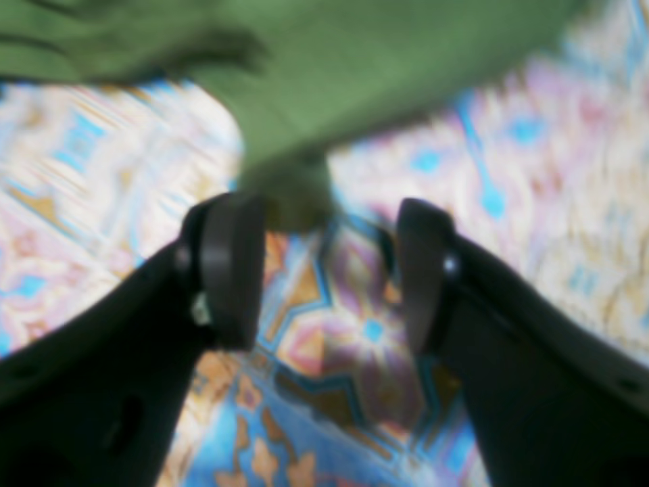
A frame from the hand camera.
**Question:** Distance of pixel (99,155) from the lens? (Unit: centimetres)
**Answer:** 19.6

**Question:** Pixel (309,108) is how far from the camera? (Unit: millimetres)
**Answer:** 173

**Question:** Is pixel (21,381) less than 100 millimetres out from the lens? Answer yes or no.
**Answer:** yes

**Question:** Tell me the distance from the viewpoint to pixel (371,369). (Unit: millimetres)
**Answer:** 158

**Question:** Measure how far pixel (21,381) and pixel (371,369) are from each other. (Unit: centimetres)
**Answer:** 12.8

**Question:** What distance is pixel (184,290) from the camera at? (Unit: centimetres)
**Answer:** 8.5

